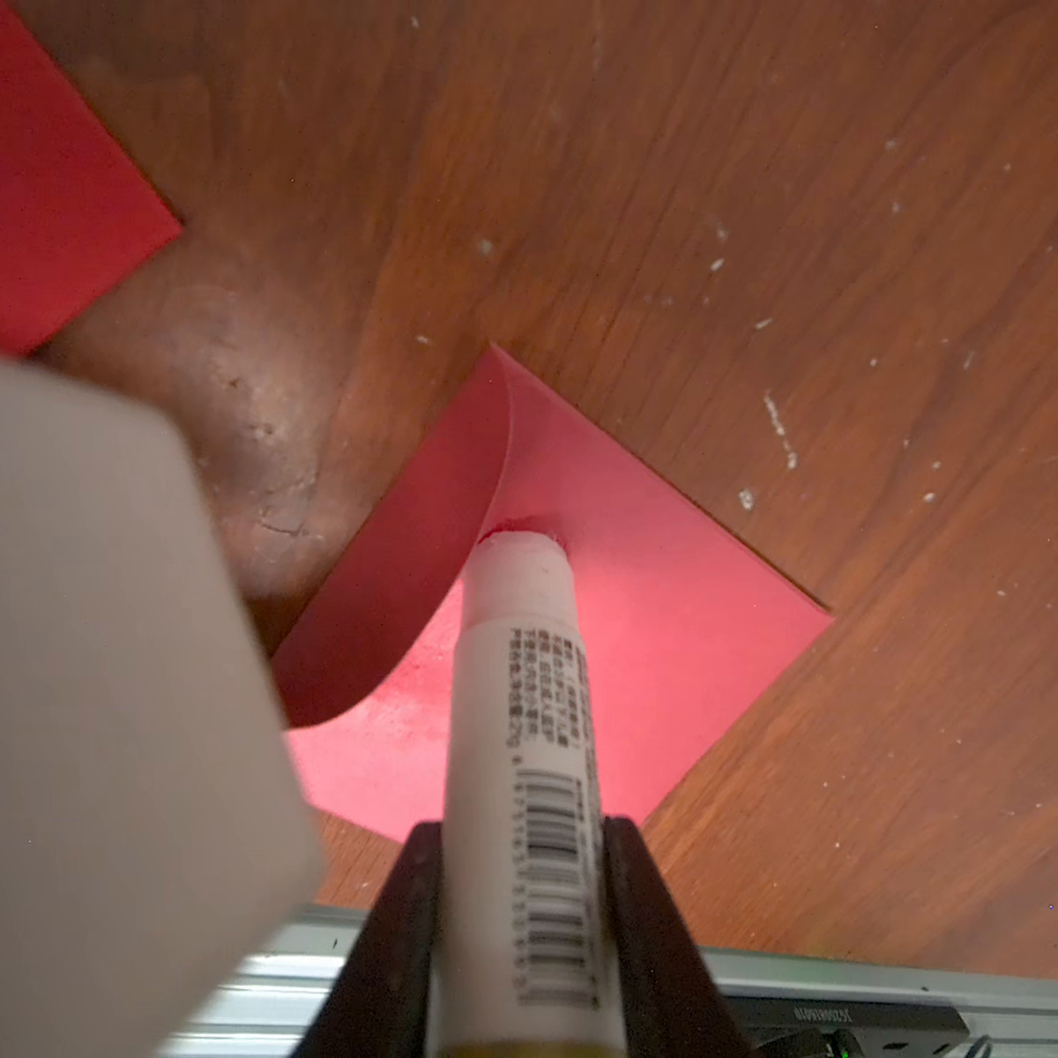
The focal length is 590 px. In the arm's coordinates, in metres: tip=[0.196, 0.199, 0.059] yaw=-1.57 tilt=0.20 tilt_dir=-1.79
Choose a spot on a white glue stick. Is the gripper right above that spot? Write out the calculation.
White glue stick: at (527, 960)
Going straight down, the gripper lands at: (493, 638)
Offset right in the picture ≈ -0.005 m (measured parallel to the ground, though from here the point appears right of the landing spot)
Offset up in the picture ≈ 0.019 m (measured parallel to the ground, though from here the point appears below the landing spot)
Picture right, in the arm's axes = (cos(yaw), sin(yaw)) = (cos(-1.57), sin(-1.57)) = (0.001, -1.000)
Picture up, in the arm's axes = (-sin(yaw), cos(yaw)) = (1.000, 0.001)
Move = offset right × picture right + offset up × picture up = -0.005 × (0.001, -1.000) + 0.019 × (1.000, 0.001) = (0.019, 0.005) m
New position = tip + move = (0.196, 0.199) + (0.019, 0.005) = (0.215, 0.204) m
Length of the move = √(0.019² + 0.005²) = 0.01965 m
Lined up (within 0.02 m)? 0.01965 < 0.02, so yes
